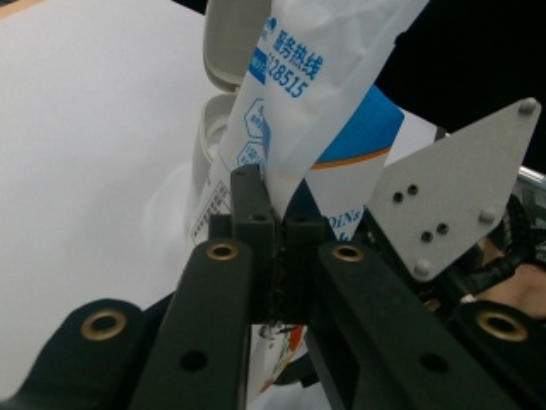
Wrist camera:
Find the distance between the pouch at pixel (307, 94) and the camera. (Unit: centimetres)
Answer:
9.4 cm
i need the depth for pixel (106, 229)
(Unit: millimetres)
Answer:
276 mm
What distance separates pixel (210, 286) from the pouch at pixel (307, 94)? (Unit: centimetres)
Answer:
5.4 cm
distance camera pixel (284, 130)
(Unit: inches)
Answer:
3.9 in
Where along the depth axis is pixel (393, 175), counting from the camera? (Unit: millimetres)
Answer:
172 mm
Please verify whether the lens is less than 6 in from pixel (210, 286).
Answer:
yep
